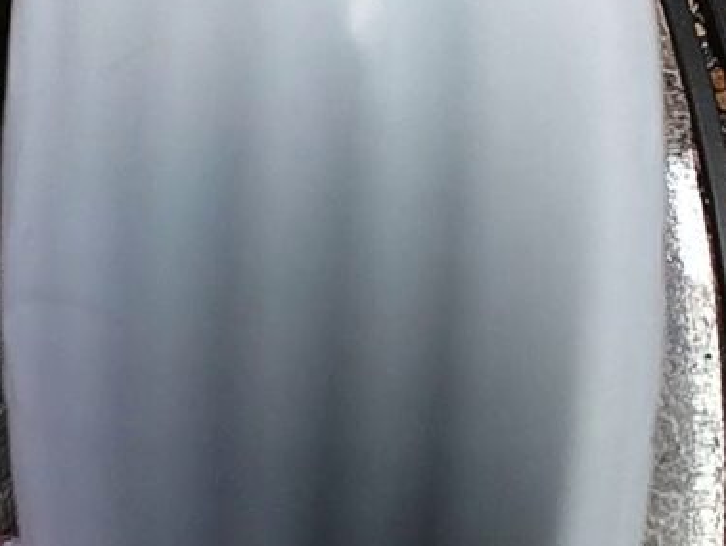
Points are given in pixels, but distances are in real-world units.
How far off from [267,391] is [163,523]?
0.045 ft

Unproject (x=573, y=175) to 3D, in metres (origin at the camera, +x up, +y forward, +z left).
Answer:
(0.007, 0.047, -0.016)

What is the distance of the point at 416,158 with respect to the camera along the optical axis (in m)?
0.05

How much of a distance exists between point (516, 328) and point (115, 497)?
33 mm

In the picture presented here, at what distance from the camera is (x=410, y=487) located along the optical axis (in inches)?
1.83

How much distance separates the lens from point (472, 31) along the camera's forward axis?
45 millimetres

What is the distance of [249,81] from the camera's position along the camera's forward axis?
0.146 feet

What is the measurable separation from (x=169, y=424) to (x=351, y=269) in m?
0.02

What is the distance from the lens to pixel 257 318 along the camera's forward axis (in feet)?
0.15

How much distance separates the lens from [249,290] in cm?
4.6

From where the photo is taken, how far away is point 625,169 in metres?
0.05

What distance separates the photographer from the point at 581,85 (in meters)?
0.05

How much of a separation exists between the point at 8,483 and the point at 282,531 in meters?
0.23

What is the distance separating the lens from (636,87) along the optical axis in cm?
5.0

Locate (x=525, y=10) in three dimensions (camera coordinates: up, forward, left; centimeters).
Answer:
(2.0, 4.6, -1.2)

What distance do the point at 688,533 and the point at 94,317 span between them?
17.8 centimetres

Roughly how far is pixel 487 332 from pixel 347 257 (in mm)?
11

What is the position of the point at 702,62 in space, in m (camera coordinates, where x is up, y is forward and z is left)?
(0.076, 0.204, -0.119)
